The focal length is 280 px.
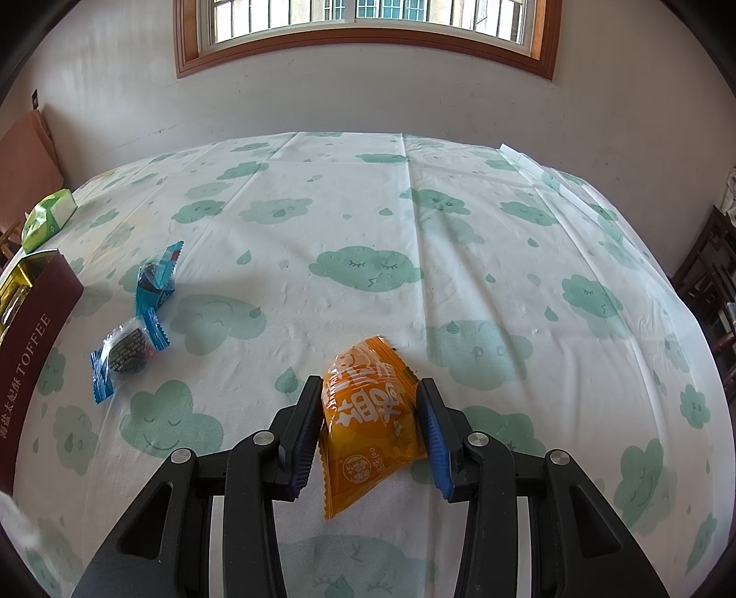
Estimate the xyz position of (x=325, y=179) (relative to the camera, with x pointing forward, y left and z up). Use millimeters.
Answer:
(274, 46, 139)

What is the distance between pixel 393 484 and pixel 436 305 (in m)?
0.103

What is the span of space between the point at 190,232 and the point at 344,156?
0.213 meters

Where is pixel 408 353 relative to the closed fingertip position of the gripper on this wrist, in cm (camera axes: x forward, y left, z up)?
(1.4, -1.9, 1.5)

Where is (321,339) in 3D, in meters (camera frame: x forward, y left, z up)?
(0.148, 0.025, -0.014)

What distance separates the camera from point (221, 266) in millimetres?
184

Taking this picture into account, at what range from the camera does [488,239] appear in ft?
0.700

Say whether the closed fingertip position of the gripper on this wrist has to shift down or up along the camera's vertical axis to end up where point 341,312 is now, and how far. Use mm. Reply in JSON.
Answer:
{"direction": "up", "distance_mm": 36}

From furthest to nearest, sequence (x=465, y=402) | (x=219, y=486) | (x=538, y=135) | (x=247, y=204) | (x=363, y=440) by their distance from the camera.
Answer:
(x=538, y=135) > (x=247, y=204) > (x=465, y=402) > (x=363, y=440) > (x=219, y=486)

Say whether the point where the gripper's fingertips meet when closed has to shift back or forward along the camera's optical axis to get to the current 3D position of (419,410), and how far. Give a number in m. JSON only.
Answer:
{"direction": "back", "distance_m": 0.024}

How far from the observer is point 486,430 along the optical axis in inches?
4.60

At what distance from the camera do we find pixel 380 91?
0.807m

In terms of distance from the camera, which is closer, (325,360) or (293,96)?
(325,360)

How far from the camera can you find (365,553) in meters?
0.082

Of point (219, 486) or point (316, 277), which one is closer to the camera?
point (219, 486)

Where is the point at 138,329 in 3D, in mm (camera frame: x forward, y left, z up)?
(122, 132, -10)

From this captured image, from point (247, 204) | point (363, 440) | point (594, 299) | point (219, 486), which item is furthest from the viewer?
point (247, 204)

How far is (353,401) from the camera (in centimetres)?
9.5

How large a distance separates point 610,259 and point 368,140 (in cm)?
37.0

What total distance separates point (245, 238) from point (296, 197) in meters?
0.073

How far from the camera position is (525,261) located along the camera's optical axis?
0.654 feet

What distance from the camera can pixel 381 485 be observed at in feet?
0.333

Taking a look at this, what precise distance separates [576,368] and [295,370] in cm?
16.4

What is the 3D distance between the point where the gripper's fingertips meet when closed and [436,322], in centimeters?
5.5

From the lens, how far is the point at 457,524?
89mm

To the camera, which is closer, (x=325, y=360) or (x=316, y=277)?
(x=325, y=360)

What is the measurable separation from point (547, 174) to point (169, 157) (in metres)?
0.668
